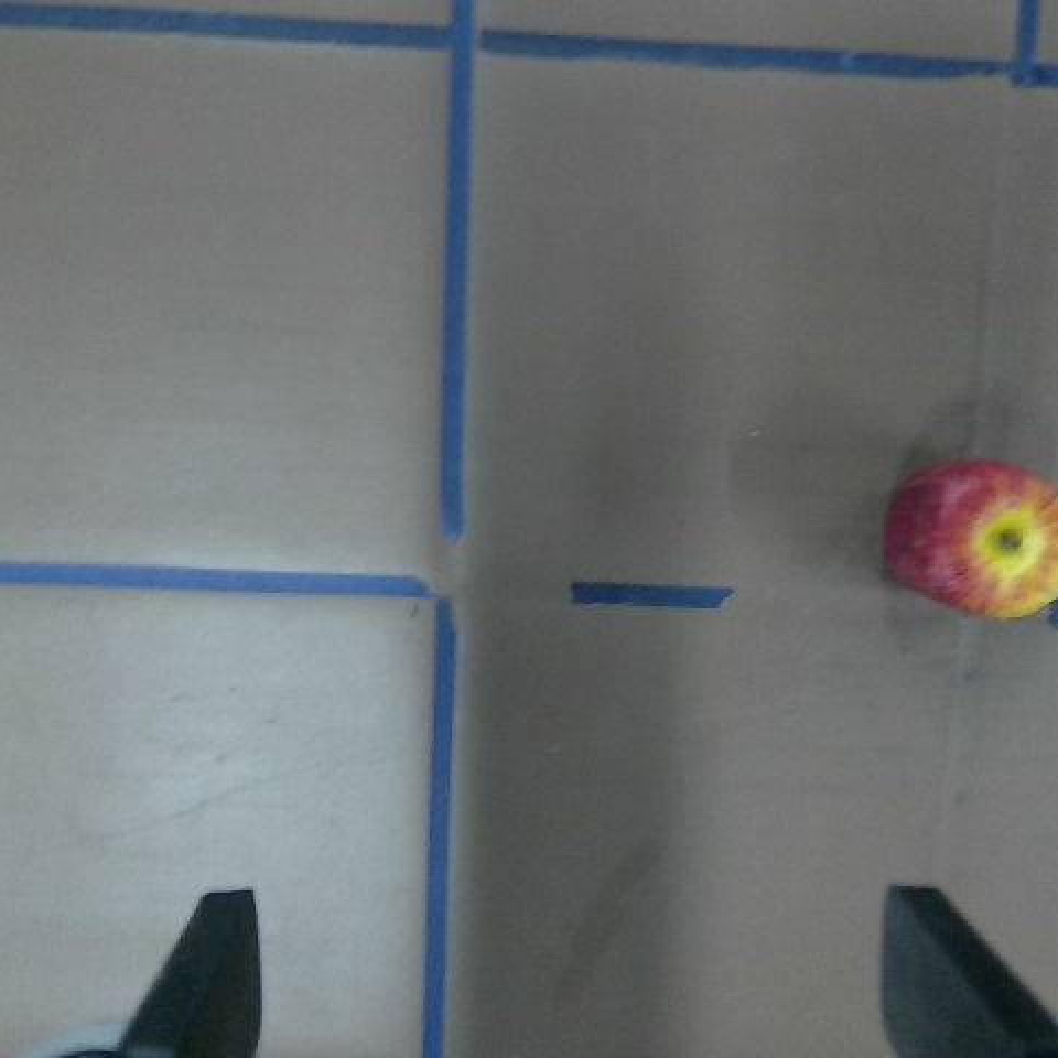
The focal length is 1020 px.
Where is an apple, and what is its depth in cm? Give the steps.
Location: (979, 534)
Edges: (957, 606), (1005, 464)
Apparent size = √((1005 − 957)² + (606 − 464)²) = 150 px
Real size ≈ 6.0 cm
Depth = focal length × real size ÷ apparent size = 1020 × 6.0 ÷ 150 = 40.8 cm
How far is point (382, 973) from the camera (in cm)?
48.0
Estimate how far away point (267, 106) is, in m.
0.434
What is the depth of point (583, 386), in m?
0.453
